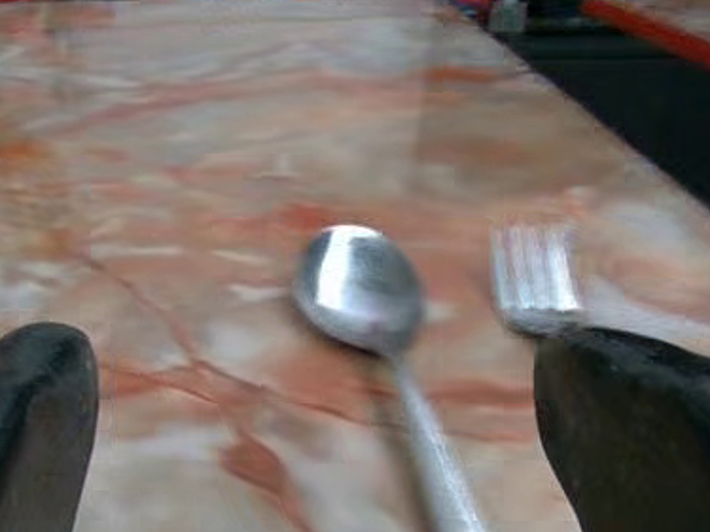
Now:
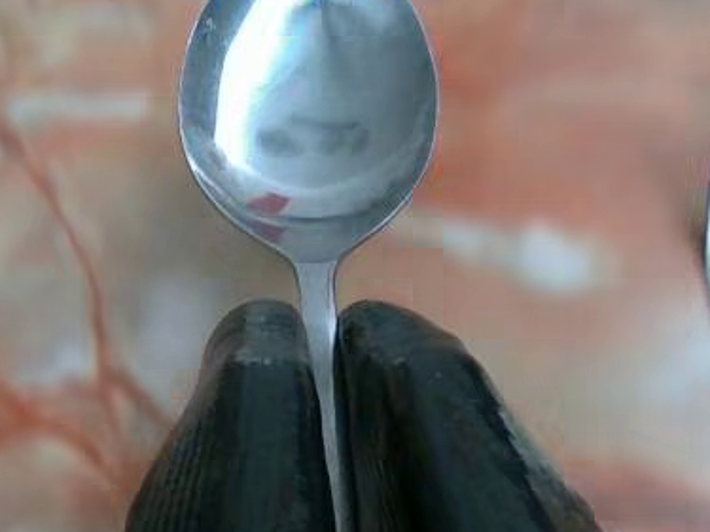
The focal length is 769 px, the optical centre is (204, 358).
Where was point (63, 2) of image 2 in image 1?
[106, 203]
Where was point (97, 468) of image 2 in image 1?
[201, 398]
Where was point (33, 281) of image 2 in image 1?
[134, 326]
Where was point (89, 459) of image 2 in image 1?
[195, 395]
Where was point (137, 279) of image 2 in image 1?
[200, 322]
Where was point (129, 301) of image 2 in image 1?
[198, 331]
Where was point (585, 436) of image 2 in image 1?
[453, 370]
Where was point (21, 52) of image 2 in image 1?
[86, 226]
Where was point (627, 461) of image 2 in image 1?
[474, 378]
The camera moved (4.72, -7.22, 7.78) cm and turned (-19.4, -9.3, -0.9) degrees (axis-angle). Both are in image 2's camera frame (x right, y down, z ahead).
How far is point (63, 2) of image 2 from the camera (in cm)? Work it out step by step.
Match in image 1: (106, 203)
Lens distortion: small
Without the rotation = (106, 203) rotated by (19.4, 9.3, 0.9) degrees = (233, -99)
Shift in x = 233 - 63 = 170 px
Pixels from centre = 233 - 204 = 29 px
Depth = (focal length × move right - pixels from centre × move ahead) / shift = (769 × 4.72 - 29 × 7.78) / 170 = (3629.68 - 225.62) / 170 = 3404.06 / 170 = 20.0 cm
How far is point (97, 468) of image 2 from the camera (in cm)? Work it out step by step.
Match in image 1: (201, 398)
Lens distortion: small
Without the rotation = (201, 398) rotated by (19.4, 9.3, 0.9) degrees = (332, 130)
Shift in y = 130 - 468 = -338 px
Pixels from centre = 130 - 358 = -228 px
Depth = (focal length × move down - pixels from centre × move ahead) / shift = (769 × (-7.22) - (-228) × 7.78) / (-338) = (-5552.18 - (-1773.84)) / (-338) = -3778.34 / (-338) = 11.2 cm
